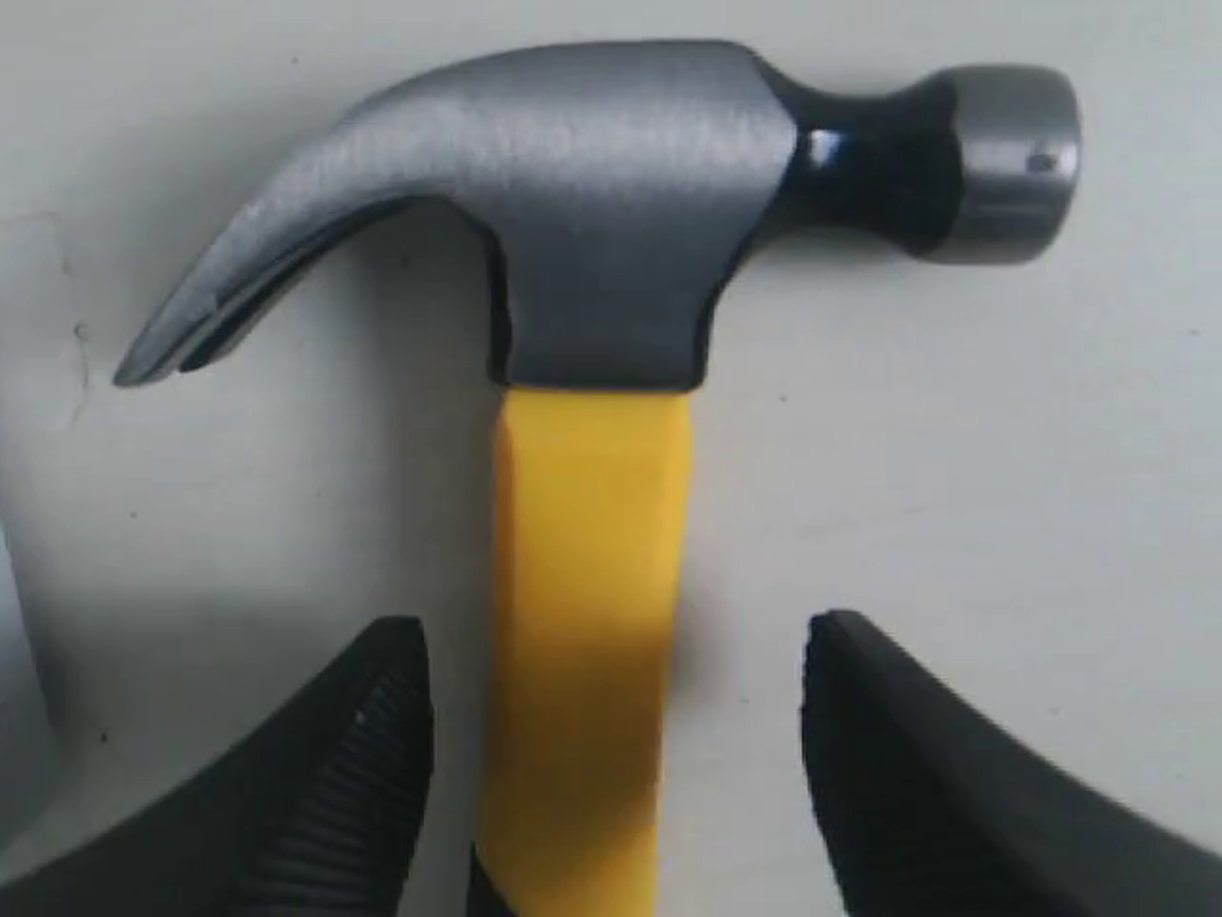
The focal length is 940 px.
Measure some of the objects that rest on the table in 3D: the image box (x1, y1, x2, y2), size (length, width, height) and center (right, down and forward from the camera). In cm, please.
1. gray metal object: [116, 42, 1077, 390]; [11.0, 3.6, 2.8]; [-0.5, -2.8, 11.4] cm

